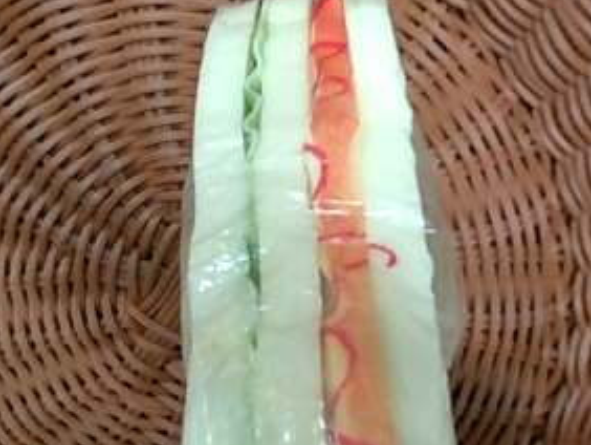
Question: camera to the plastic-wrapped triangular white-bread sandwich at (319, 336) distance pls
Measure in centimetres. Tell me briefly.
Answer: The plastic-wrapped triangular white-bread sandwich at (319, 336) is at a depth of 15.1 centimetres.

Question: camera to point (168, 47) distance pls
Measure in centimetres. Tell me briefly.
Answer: Point (168, 47) is at a depth of 24.5 centimetres.

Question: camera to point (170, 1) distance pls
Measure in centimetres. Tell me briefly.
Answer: Point (170, 1) is at a depth of 24.2 centimetres.

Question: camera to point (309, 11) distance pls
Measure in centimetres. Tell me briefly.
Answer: Point (309, 11) is at a depth of 19.5 centimetres.

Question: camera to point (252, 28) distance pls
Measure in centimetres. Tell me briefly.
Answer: Point (252, 28) is at a depth of 19.5 centimetres.

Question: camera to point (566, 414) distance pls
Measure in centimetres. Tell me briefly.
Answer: Point (566, 414) is at a depth of 23.9 centimetres.

